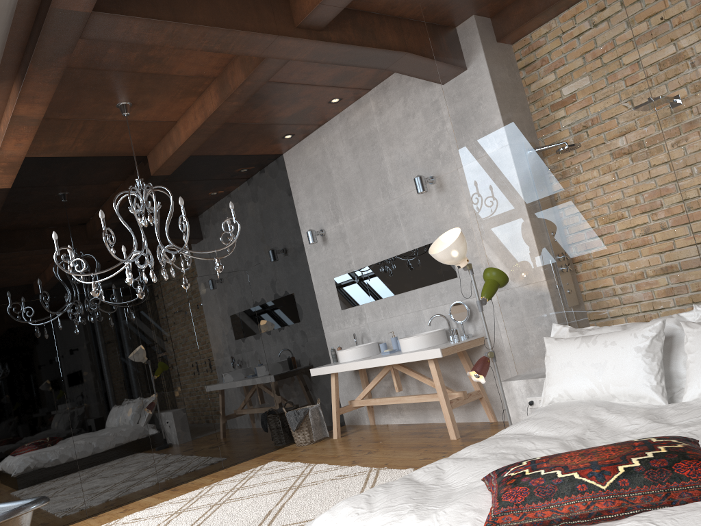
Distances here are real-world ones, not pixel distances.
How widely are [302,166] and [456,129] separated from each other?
3.02 m

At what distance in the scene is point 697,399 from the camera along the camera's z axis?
276cm

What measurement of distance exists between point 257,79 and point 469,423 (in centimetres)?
351

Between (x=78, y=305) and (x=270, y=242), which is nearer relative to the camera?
(x=78, y=305)

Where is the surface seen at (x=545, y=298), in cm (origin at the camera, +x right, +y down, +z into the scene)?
(131, 24, 407)

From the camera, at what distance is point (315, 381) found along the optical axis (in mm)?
7039

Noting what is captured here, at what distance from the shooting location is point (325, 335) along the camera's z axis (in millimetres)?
7251

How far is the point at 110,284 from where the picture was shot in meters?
5.93

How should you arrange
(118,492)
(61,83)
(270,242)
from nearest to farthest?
1. (61,83)
2. (118,492)
3. (270,242)

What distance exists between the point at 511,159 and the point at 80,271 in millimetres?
3574

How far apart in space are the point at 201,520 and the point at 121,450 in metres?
1.70

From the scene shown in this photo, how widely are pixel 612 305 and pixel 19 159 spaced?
15.2 feet

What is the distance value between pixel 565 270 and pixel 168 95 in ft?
11.5

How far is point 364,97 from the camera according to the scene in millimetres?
6195

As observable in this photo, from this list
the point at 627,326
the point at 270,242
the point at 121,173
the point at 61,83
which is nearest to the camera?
the point at 627,326

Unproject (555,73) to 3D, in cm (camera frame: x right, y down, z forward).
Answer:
(129, -119, 382)

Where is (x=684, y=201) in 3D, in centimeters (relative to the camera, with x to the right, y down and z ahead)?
(182, -33, 331)

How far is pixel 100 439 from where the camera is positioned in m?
5.57

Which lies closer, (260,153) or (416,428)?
(416,428)

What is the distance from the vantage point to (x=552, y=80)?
3.84 meters

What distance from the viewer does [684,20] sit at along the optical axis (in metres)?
3.20

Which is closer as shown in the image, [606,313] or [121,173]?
[606,313]

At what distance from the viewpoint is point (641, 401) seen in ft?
9.84
